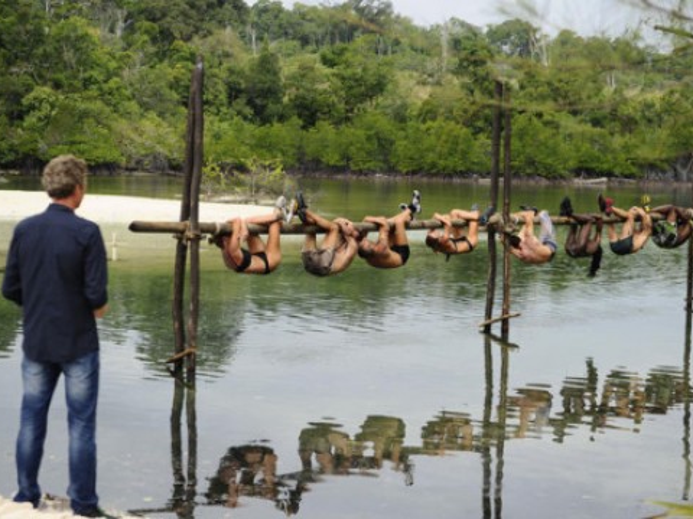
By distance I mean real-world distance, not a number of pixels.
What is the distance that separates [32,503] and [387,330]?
10787 millimetres

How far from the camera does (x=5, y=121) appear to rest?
6943 centimetres

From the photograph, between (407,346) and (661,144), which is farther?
(407,346)

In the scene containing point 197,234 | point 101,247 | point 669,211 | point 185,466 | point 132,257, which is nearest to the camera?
point 101,247

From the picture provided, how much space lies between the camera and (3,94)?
7327 cm

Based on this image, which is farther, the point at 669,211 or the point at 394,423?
the point at 669,211

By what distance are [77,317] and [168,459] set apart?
147 inches

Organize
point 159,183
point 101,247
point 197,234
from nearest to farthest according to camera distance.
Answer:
point 101,247 → point 197,234 → point 159,183

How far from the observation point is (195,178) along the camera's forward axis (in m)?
12.7

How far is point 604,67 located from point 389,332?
42.9 ft

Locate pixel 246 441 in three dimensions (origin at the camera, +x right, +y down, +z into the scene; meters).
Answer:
(-0.90, 1.63, 10.65)

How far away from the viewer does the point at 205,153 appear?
76.4 meters

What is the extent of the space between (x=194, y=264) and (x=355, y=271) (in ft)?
40.6

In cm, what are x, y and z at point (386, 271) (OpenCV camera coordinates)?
(84, 26, 2529)

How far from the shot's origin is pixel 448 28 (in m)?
4.62

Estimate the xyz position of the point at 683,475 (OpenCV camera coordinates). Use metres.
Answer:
(2.80, 1.80, 9.86)

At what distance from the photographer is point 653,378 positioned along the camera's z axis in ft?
46.5

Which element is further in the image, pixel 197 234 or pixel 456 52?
pixel 197 234

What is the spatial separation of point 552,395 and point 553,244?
3.25 m

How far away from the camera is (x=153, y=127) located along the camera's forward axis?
75108 mm

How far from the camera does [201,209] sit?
132 ft

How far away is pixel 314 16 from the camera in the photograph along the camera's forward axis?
14.4 ft

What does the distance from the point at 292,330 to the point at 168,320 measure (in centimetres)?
192
